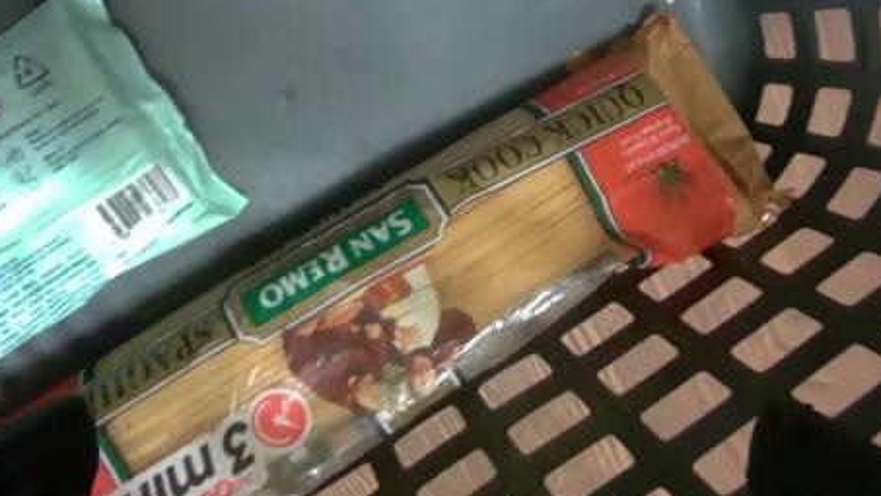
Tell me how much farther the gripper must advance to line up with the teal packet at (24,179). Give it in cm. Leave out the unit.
10.0
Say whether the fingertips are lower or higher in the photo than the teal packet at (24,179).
lower
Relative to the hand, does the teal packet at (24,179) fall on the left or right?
left
